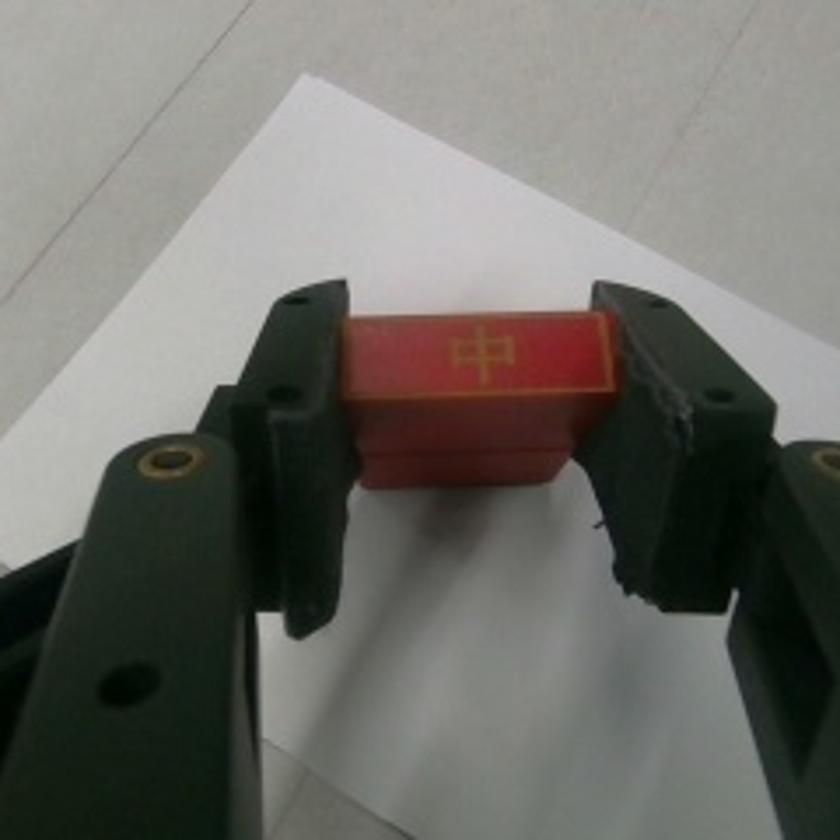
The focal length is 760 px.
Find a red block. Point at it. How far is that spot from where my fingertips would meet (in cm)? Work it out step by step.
Where the fingertips would meet: at (450, 387), depth ≈ 10.8 cm
Red block: at (474, 397), depth ≈ 8.0 cm
Forward = object depth - fingertip depth = 8.0 - 10.8 = -2.8 cm
Right of the fingertips ≈ 0.1 cm
Down from the fingertips ≈ 0.2 cm
Straight-line distance = √(forward² + right² + down²) = √((-2.8)² + 0.1² + 0.2²) = 2.8 cm
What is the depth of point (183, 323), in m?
0.135
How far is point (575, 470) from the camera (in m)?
0.127
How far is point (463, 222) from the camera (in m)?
0.141
